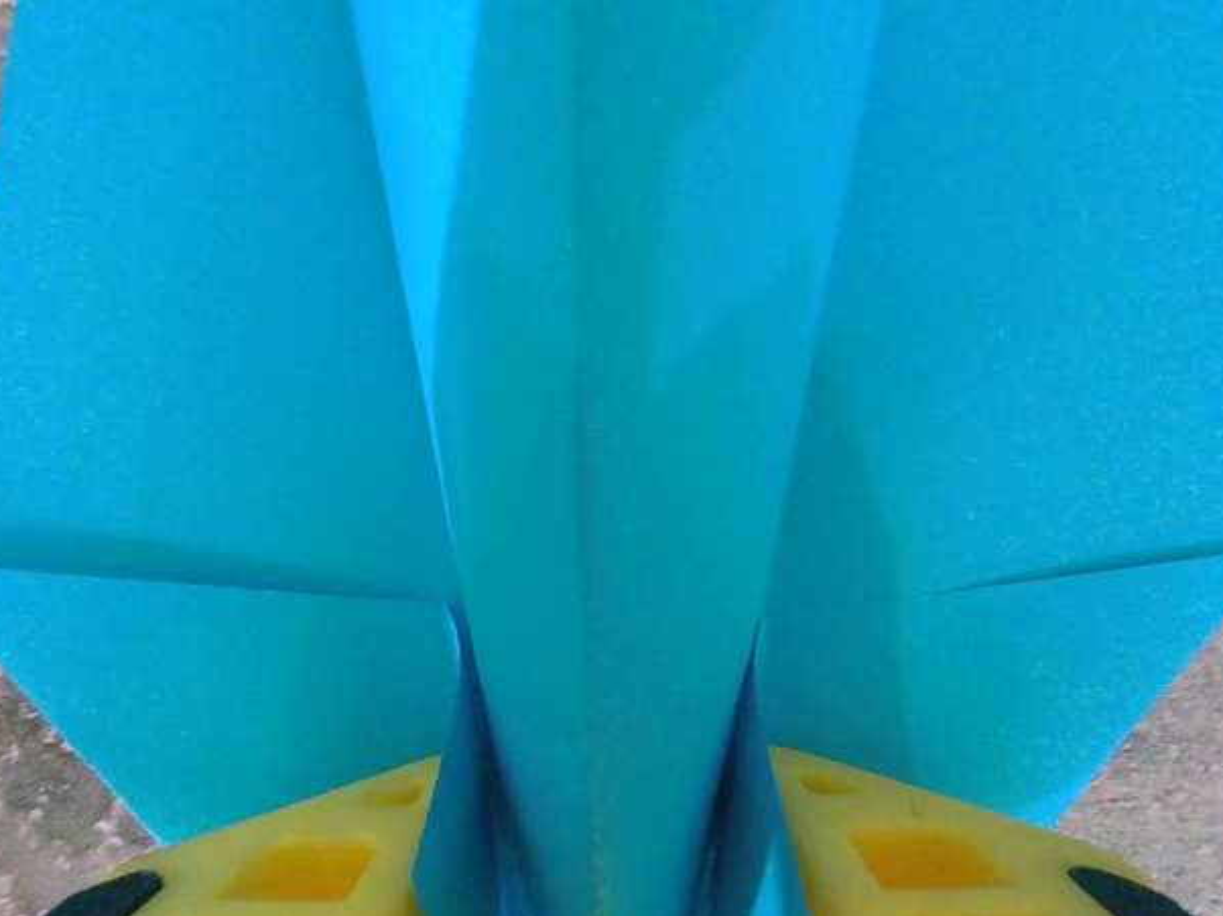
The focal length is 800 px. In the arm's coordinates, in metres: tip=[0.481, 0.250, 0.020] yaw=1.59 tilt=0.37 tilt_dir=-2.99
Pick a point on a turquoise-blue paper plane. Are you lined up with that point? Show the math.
Turquoise-blue paper plane: pixel (592, 401)
Going straight down, the gripper lands at: (615, 788)
Offset right in the picture ≈ 0.000 m
Offset up in the picture ≈ 0.045 m
Picture right, in the arm's axes = (cos(yaw), sin(yaw)) = (cos(1.59), sin(1.59)) = (-0.019, 1.000)
Picture up, in the arm's axes = (-sin(yaw), cos(yaw)) = (-1.000, -0.019)
Move = offset right × picture right + offset up × picture up = 0.000 × (-0.019, 1.000) + 0.045 × (-1.000, -0.019) = (-0.045, -0.001) m
Target = tip + move = (0.481, 0.250) + (-0.045, -0.001) = (0.436, 0.249) m
Distance to move = √((-0.045)² + (-0.001)²) = 0.045 m
Lined up (within 0.02 m)? 0.045 ≥ 0.02, so no
